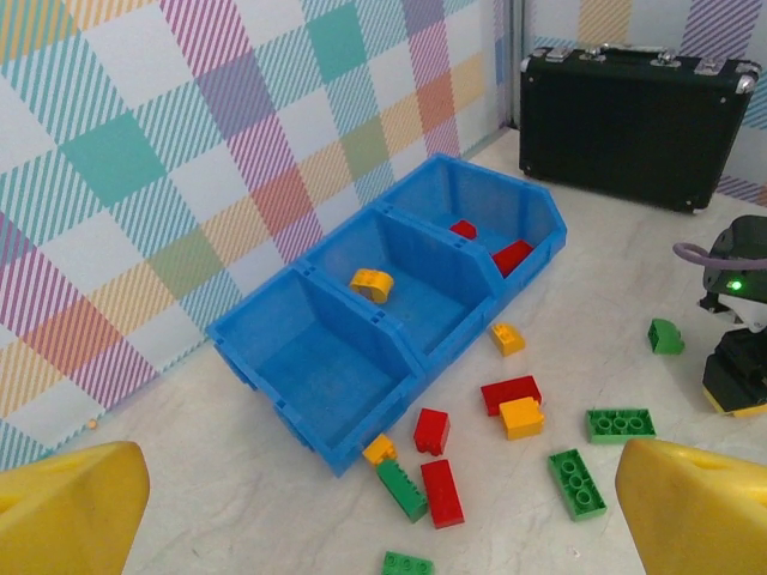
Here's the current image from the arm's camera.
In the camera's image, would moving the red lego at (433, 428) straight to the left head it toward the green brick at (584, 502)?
No.
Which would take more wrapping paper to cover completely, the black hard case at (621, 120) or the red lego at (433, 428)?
The black hard case.
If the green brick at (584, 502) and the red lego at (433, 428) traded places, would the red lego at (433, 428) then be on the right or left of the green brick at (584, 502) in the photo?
Right.
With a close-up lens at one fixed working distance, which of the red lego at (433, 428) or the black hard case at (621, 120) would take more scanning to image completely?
The black hard case.
